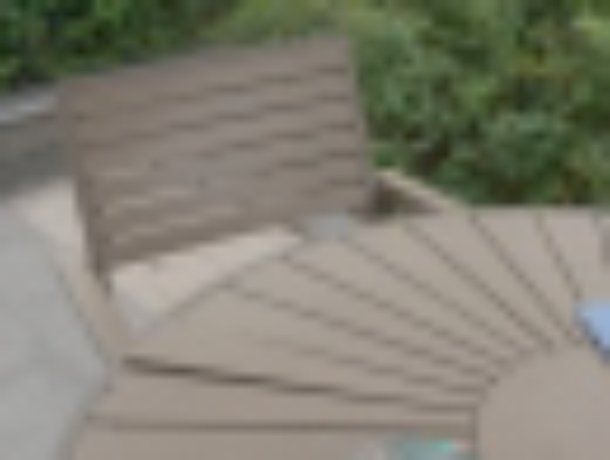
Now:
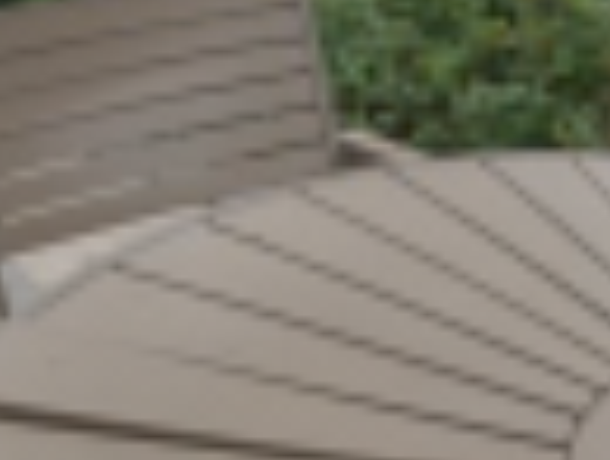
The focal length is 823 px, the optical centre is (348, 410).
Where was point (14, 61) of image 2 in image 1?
[121, 114]
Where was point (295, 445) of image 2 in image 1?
[336, 390]
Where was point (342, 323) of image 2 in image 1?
[365, 326]
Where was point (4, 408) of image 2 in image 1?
[171, 368]
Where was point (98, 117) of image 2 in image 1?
[188, 160]
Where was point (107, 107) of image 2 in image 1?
[195, 153]
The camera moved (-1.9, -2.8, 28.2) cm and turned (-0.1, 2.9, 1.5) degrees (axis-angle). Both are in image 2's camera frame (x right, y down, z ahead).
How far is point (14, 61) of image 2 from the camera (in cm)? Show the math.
Match in image 1: (121, 114)
Lens distortion: too large to triangulate
Depth by eye: about 82.9 cm
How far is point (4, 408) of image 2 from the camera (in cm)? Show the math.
Match in image 1: (171, 368)
Lens distortion: too large to triangulate
Depth by eye: about 34.3 cm
